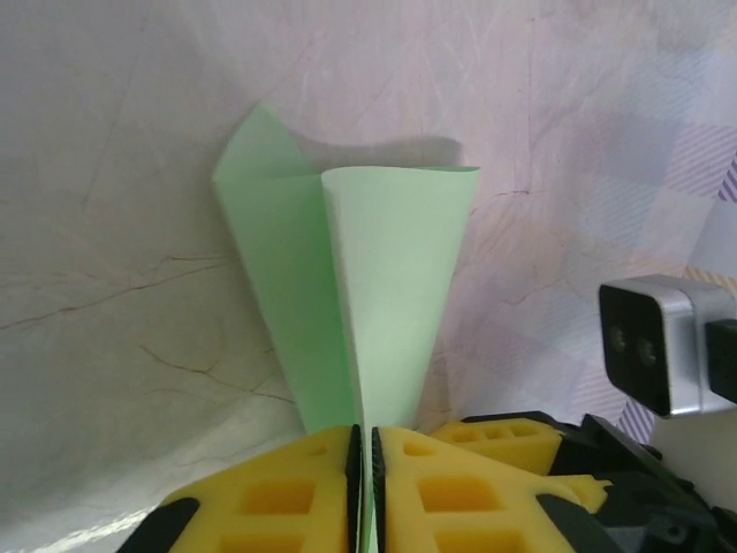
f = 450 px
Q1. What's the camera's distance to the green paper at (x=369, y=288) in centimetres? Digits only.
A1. 12

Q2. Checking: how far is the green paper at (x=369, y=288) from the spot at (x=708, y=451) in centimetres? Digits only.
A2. 13

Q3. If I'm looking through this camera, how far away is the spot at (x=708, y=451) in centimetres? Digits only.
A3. 15

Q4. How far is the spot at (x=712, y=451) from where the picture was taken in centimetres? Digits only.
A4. 14

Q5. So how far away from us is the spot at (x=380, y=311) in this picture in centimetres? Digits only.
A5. 13

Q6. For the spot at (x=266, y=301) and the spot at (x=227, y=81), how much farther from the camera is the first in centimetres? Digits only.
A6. 2

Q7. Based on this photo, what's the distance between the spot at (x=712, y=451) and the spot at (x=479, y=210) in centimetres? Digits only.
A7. 11

